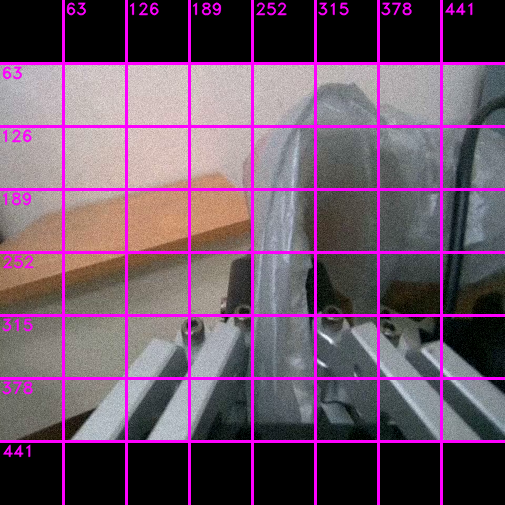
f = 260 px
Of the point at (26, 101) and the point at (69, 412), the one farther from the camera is the point at (26, 101).
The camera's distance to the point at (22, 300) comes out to 274 millimetres.
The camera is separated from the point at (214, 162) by 625 millimetres.
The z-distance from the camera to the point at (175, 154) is 596 millimetres.
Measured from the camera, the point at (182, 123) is 584 millimetres away.
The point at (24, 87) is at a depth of 492 millimetres.
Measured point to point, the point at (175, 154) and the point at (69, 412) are 424 millimetres apart.
